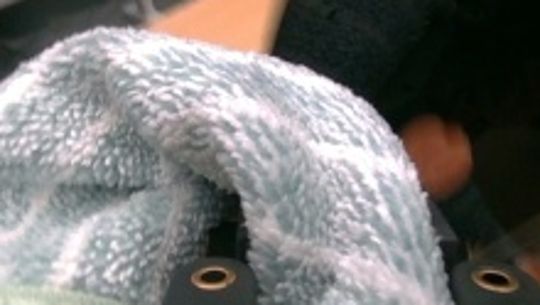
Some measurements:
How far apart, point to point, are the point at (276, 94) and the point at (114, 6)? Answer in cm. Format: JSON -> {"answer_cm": 198.1}
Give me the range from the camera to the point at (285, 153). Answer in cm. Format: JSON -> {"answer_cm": 8.0}
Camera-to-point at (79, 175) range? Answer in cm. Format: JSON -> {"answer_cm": 9.5}
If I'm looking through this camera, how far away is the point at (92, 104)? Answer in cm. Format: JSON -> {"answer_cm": 9.6}
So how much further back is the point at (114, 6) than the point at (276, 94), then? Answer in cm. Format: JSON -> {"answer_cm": 183.1}
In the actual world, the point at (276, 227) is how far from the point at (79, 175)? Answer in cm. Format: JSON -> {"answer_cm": 3.9}
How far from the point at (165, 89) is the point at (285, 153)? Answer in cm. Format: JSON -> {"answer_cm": 2.3}
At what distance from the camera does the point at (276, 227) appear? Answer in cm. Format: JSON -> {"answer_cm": 7.8}
